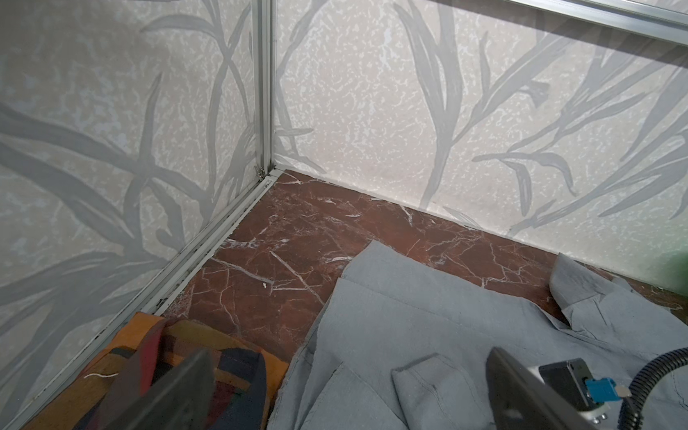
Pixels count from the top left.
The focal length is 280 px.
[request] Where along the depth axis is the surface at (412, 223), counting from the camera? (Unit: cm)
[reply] The surface at (412, 223) sits about 57.6 cm away.
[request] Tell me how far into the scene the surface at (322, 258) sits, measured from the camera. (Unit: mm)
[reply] Close to 468 mm.
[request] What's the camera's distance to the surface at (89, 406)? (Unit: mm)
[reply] That's 249 mm.
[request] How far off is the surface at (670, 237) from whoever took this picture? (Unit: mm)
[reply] About 540 mm from the camera.
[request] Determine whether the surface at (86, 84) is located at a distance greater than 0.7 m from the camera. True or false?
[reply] False.
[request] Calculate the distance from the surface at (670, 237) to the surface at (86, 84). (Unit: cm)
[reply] The distance is about 96.7 cm.
